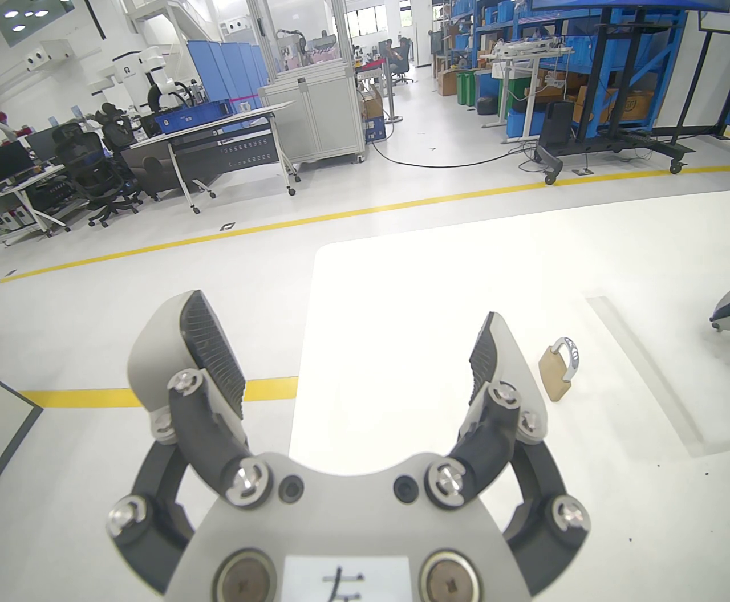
From the camera, how far is the spot at (633,333)?
Roughly 30 centimeters.
What's the distance from my viewpoint to the spot at (425,130)?
Roughly 354 centimeters.
Please report the distance between the lens and the spot at (202,164).
Roughly 275 centimeters.
From this vantage point, how far off is the spot at (547,53)?
Roughly 215 centimeters.
